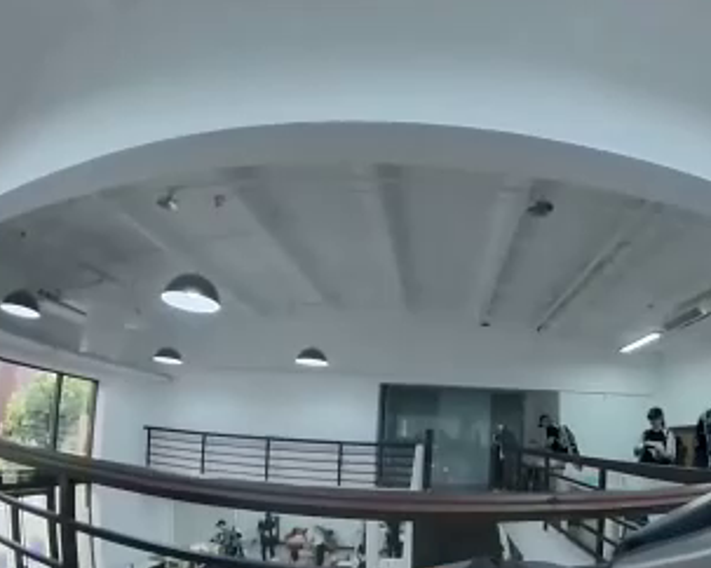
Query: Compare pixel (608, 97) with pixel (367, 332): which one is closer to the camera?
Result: Pixel (608, 97) is the nearer one.
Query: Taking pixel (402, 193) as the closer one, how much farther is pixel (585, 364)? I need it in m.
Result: It's 1.3 metres farther away.
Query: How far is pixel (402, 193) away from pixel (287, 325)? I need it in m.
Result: Roughly 3.6 metres.
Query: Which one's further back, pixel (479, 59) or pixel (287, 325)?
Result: It would be pixel (287, 325).
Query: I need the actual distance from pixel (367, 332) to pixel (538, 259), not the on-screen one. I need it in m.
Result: Just about 3.2 metres.
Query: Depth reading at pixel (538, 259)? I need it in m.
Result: Looks like 4.3 metres.
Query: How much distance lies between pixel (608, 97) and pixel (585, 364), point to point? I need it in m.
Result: 5.5 metres
